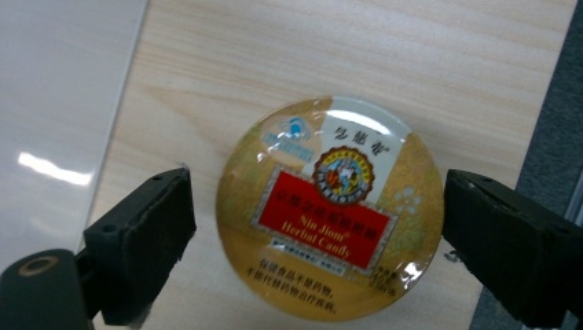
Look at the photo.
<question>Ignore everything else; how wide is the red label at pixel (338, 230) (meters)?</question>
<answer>~0.015 meters</answer>
